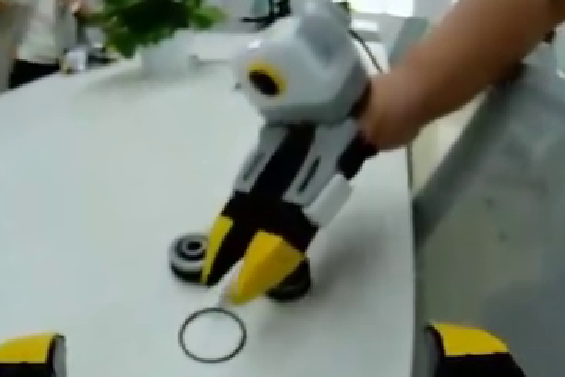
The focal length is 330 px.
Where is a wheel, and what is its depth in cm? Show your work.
Location: (188, 252)
Opposite edges: (187, 235), (187, 282)
Apparent span = 282 − 235 = 47 px
True span ≈ 3.7 cm
Distance from the camera = focal length × true span / apparent span = 330 × 3.7 / 47 = 26.0 cm
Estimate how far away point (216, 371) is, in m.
0.181
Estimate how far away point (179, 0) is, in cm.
74.0
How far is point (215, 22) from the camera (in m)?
0.797
